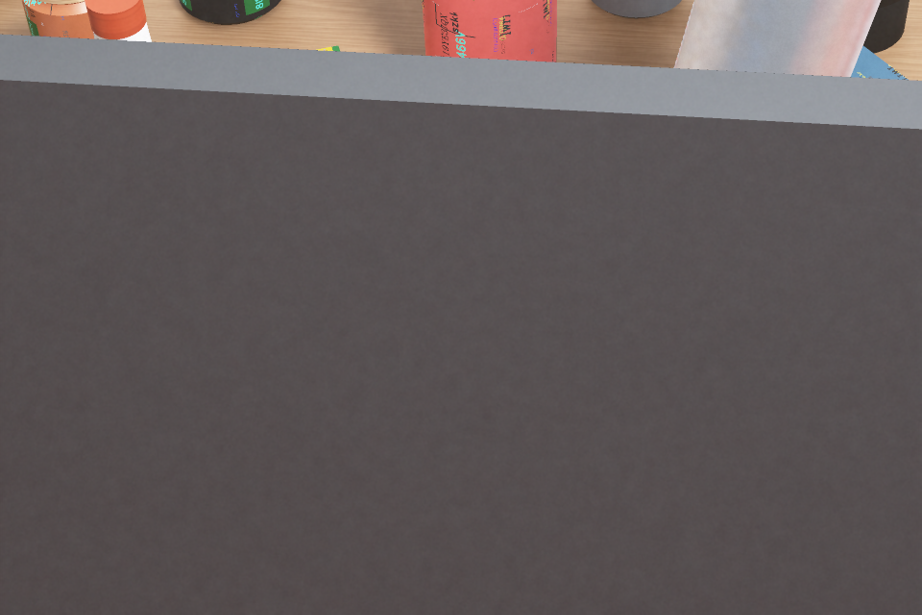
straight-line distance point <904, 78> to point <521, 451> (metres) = 0.7
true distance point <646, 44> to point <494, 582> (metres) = 0.7
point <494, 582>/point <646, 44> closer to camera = point <494, 582>
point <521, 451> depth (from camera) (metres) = 0.6
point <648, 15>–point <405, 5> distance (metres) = 0.2
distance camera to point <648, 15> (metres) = 1.3
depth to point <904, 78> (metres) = 1.2
